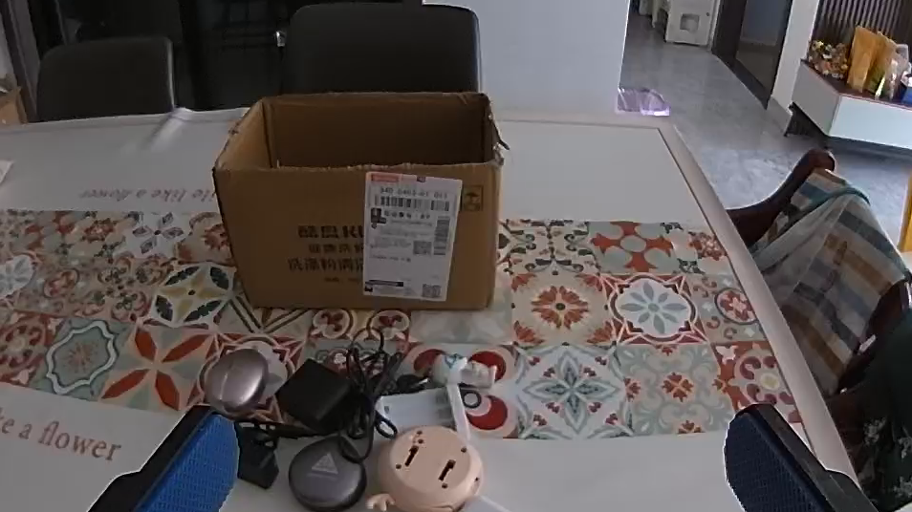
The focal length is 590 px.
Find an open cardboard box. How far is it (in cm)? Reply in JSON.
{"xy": [368, 216], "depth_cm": 45.9}
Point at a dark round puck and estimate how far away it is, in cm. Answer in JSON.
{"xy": [325, 476], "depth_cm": 36.1}
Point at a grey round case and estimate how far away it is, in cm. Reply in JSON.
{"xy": [236, 380], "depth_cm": 42.2}
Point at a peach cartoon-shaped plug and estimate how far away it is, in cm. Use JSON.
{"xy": [430, 469], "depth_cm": 36.3}
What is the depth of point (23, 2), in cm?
150.6
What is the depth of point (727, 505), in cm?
37.2
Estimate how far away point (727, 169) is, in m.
2.27
